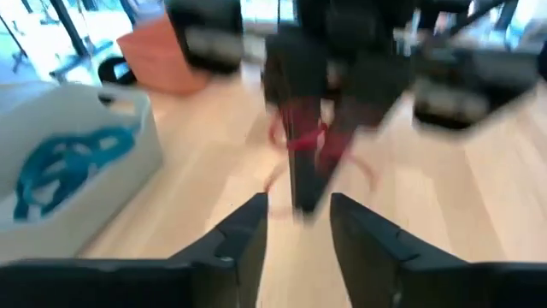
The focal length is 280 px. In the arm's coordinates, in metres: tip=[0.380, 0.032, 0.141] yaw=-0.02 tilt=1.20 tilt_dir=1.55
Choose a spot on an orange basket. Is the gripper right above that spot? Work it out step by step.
Orange basket: pixel (162, 69)
Where the gripper would land: (301, 210)
Error right in the picture ≈ -0.182 m
Error up in the picture ≈ 0.328 m
Picture right, in the arm's axes = (cos(yaw), sin(yaw)) = (cos(-0.02), sin(-0.02)) = (1.000, -0.020)
Picture up, in the arm's axes = (-sin(yaw), cos(yaw)) = (0.020, 1.000)
Move = error right × picture right + error up × picture up = -0.182 × (1.000, -0.020) + 0.328 × (0.020, 1.000) = (-0.175, 0.332) m
Goal = tip + move = (0.380, 0.032) + (-0.175, 0.332) = (0.205, 0.364) m
Distance to move = √((-0.175)² + 0.332²) = 0.375 m
Lined up (within 0.02 m)? 0.375 ≥ 0.02, so no
